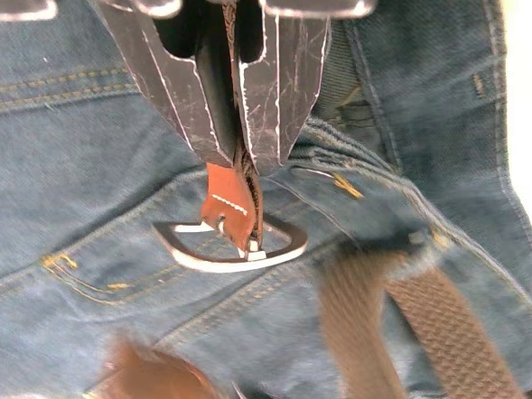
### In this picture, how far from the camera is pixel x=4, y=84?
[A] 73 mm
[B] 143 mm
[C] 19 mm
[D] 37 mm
B

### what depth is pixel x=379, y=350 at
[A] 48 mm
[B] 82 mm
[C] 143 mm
C

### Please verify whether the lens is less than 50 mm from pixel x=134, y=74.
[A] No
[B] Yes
A

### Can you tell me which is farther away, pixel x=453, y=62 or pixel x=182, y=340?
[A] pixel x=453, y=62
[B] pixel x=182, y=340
B

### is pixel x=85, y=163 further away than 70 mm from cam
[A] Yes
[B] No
A

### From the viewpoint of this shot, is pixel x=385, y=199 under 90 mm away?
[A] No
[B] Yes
A

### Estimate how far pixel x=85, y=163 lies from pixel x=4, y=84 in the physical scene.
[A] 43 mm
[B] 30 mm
A

